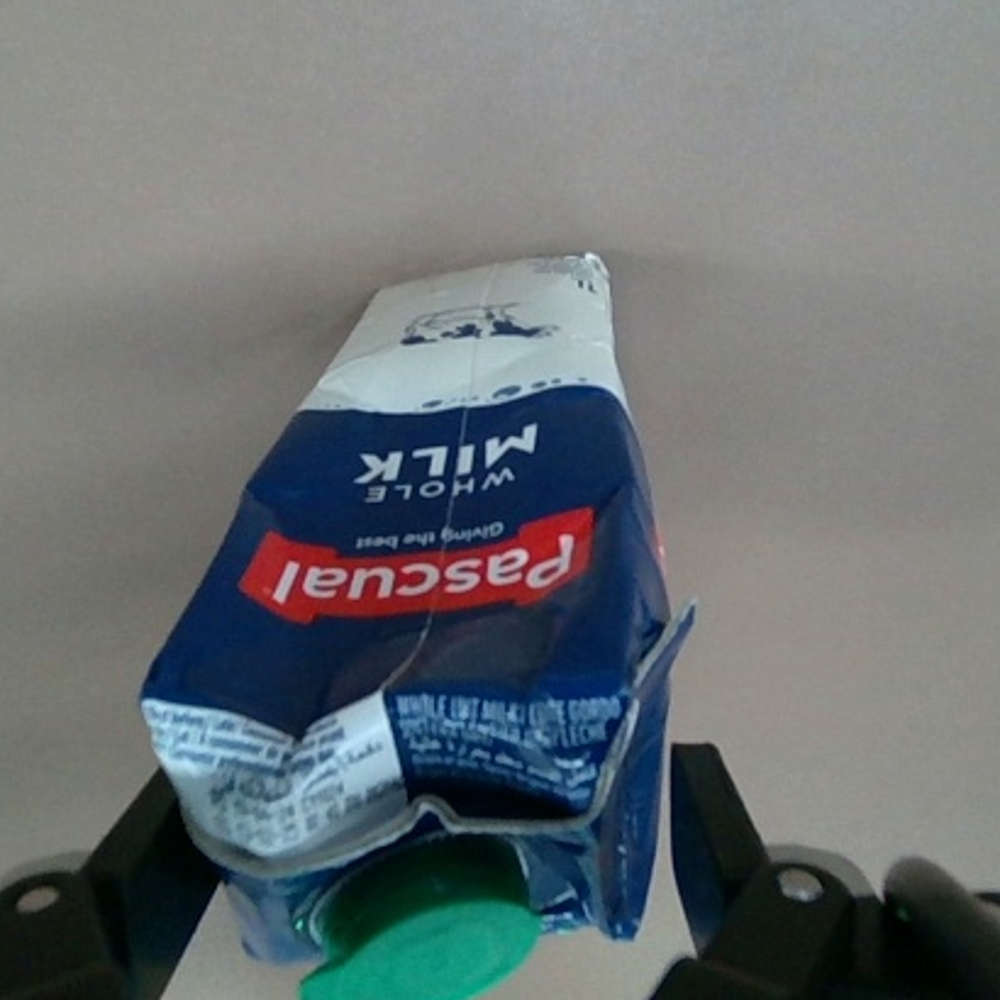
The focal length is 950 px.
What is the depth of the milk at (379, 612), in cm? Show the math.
Actual size ~ 7.4 cm
Edge pixels: (176, 626), (668, 593)
Size in pixels = sqrt((668 - 176)**2 + (626 - 593)**2) = 493 px
Distance = focal length * actual size / size in pixels = 950 * 7.4 / 493 = 14.3 cm
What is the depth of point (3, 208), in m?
0.298
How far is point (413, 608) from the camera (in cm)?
14.5
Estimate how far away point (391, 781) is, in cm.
12.4
